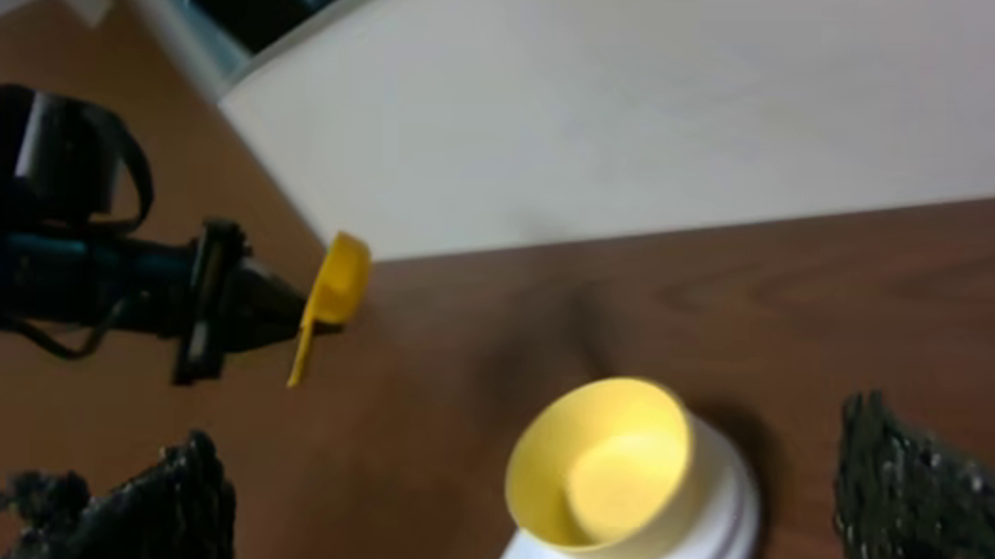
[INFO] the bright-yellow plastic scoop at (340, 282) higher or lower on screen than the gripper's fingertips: higher
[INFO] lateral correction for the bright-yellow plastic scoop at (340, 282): left
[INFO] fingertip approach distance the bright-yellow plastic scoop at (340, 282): 0.30 metres
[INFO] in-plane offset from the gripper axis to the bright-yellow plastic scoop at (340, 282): 0.12 metres to the left, 0.12 metres down
